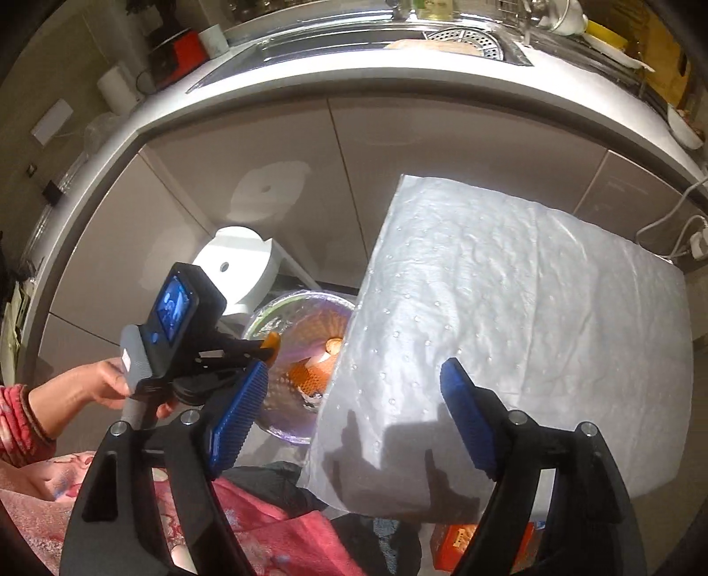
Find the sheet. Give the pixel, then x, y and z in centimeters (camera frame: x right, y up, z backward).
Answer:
(531, 332), at (19.2, -4.5, -24.6)

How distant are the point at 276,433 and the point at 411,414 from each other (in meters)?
0.264

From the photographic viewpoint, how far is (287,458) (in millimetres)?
848

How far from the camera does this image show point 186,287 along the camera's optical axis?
192mm

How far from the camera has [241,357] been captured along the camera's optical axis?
26.7 cm

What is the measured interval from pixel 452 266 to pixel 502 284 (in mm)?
63

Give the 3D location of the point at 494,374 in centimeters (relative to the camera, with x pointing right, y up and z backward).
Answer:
(14.1, -8.3, -23.8)

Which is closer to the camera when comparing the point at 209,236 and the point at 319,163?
the point at 319,163

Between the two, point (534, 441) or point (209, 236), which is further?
point (209, 236)

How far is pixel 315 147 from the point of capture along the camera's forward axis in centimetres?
44.3

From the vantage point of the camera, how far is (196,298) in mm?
184

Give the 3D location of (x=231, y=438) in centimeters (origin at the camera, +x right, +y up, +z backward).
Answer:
(-4.1, -5.0, -7.5)

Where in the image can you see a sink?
(347, 38)

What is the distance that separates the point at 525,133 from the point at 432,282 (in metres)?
0.270

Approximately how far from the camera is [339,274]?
0.930m

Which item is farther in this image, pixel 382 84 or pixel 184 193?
pixel 184 193

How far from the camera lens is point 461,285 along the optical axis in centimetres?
28.5

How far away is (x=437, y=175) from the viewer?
0.426 metres

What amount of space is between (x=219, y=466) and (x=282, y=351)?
0.481 metres

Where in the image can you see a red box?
(460,545)
